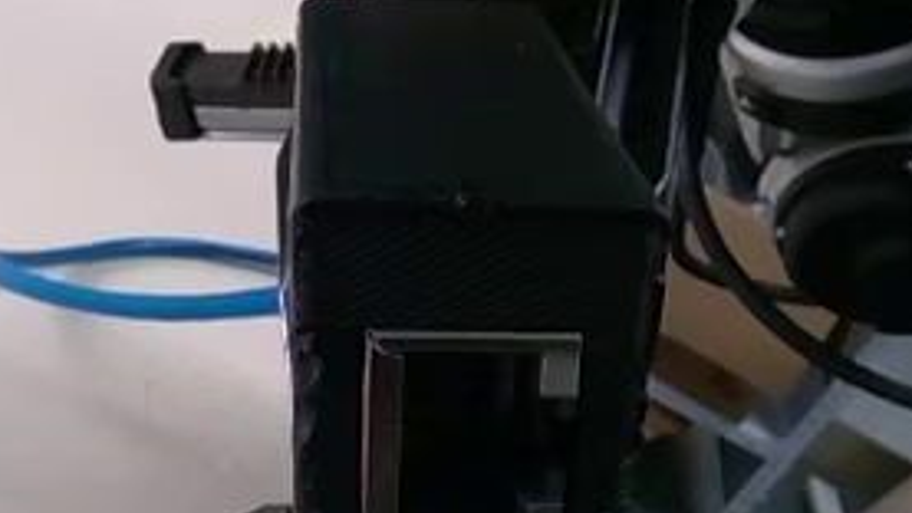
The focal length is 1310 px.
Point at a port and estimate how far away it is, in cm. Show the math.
Pixel: (469, 412)
Opposite edges: (366, 441), (567, 446)
Apparent span = sqrt((567 - 366)^2 + (446 - 441)^2) = 201 px
Physical span: about 1.2 cm
Depth = focal length * physical span / apparent span = 1310 * 1.2 / 201 = 7.8 cm
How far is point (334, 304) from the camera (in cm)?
7.6
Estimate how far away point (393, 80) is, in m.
0.09
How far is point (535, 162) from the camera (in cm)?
8.0
